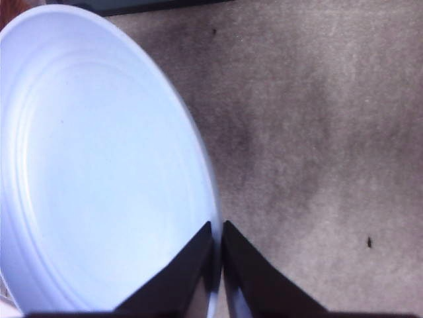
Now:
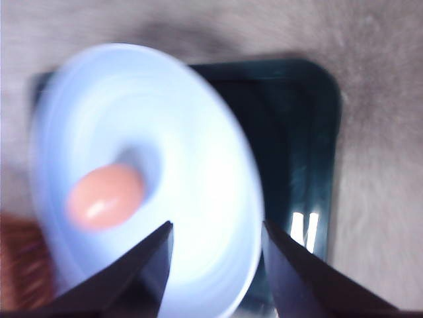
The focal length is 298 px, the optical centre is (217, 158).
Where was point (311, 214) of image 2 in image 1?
out of view
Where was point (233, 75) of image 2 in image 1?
out of view
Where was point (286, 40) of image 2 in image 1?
out of view
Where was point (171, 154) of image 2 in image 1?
out of view
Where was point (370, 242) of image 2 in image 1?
out of view
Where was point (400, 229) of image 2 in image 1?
out of view
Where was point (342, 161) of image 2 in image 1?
out of view
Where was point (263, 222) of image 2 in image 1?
on the gripper
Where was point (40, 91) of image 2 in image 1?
out of view
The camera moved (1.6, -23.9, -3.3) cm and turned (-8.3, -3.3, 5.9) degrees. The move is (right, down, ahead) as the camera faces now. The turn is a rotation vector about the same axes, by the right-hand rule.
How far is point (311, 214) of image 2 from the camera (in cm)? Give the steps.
In image 1: out of view, so can't triangulate
Depth by eye ~ 16.6 cm
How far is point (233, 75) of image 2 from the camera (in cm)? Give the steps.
In image 1: out of view, so can't triangulate
Depth by eye ~ 17.2 cm
